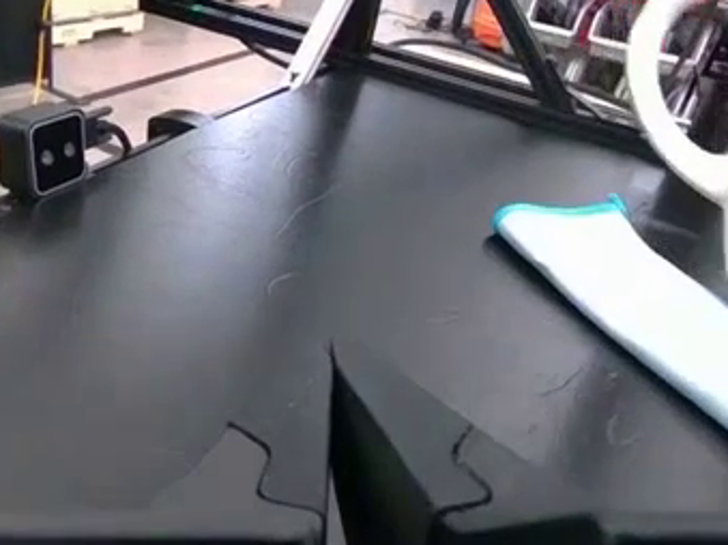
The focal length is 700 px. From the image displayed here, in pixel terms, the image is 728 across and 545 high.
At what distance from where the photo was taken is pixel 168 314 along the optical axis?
1.081 feet

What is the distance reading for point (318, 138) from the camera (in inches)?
22.27

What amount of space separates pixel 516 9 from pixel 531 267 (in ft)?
1.13

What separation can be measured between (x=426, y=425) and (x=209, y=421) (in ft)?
0.72

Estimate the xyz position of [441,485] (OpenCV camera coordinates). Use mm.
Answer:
(6, 19, 63)

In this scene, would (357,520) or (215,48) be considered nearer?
(357,520)

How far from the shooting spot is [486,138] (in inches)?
25.32

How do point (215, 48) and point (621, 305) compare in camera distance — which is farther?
point (215, 48)

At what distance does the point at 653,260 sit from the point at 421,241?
5.52 inches

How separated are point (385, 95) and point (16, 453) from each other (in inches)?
21.10

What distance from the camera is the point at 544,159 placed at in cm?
62.1

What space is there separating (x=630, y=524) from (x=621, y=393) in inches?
13.44

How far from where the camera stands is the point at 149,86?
3.00 metres

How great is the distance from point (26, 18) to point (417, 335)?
8.922ft

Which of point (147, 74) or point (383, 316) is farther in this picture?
point (147, 74)

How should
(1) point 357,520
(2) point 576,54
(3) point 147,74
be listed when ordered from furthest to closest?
1. (3) point 147,74
2. (2) point 576,54
3. (1) point 357,520

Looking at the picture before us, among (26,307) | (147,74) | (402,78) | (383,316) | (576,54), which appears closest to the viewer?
(26,307)

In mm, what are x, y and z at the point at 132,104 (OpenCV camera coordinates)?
(-987, -716, 2817)

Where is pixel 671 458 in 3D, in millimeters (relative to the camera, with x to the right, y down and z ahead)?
(130, 80, 326)

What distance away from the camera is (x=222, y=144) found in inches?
20.26

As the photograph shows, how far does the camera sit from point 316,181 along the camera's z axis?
0.49 metres

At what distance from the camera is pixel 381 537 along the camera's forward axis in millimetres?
74

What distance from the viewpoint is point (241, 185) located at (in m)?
0.46
